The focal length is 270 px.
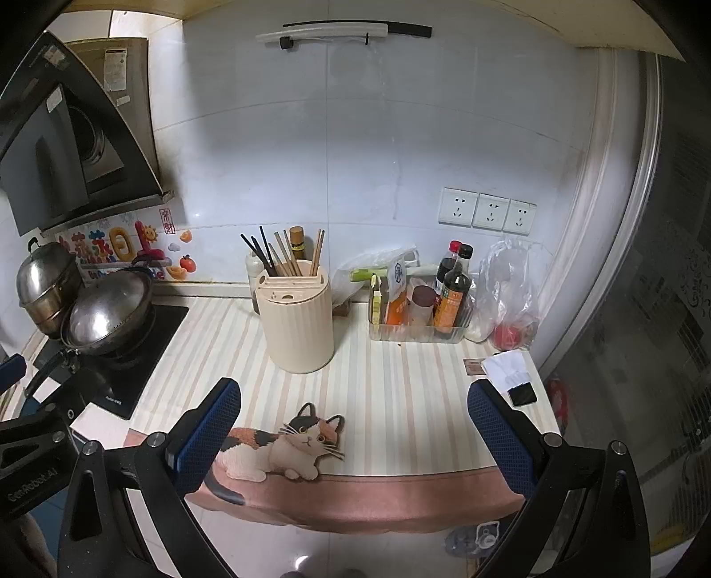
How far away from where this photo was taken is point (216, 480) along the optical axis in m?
0.377

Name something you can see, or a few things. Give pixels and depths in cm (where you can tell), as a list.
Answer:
- chopsticks (285, 254)
- cream holder (298, 321): 48.2 cm

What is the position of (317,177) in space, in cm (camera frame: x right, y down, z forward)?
(-8.4, -27.6, 55.9)

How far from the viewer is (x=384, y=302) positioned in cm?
61.2

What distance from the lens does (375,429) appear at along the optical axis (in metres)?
0.489

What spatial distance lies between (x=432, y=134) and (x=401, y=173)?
0.113 m

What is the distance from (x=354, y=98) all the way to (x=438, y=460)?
0.718 m

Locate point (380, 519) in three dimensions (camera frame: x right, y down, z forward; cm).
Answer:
(4.0, 36.3, 35.3)

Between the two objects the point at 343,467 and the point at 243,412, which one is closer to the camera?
the point at 343,467

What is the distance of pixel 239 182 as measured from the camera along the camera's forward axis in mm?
561

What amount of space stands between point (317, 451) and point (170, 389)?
376 mm

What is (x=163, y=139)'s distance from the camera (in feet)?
1.517

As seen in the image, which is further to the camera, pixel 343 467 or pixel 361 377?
pixel 361 377

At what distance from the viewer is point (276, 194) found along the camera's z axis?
586 mm

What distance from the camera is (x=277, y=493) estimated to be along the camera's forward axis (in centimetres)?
37.7

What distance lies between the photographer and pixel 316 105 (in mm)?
450

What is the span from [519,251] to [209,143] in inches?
29.47

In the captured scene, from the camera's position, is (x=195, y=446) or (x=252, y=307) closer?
(x=195, y=446)
